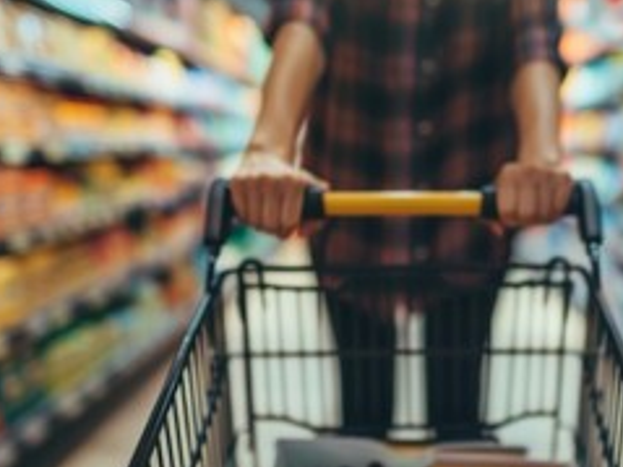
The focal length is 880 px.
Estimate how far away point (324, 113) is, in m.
1.635
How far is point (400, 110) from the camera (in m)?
1.622
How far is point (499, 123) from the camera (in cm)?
165.2
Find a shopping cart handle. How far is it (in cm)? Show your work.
Pixel: (400, 207)
Endpoints: (207, 207), (598, 207)
Apparent size = 598 − 207 = 391 px
Actual size ≈ 56.0 cm
Distance = focal length × actual size ÷ apparent size = 880 × 56.0 ÷ 391 = 126.0 cm
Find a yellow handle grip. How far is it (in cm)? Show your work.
Pixel: (402, 204)
Endpoints: (321, 204), (483, 204)
Apparent size = 483 − 321 = 162 px
Actual size ≈ 22.9 cm
Distance = focal length × actual size ÷ apparent size = 880 × 22.9 ÷ 162 = 124.4 cm
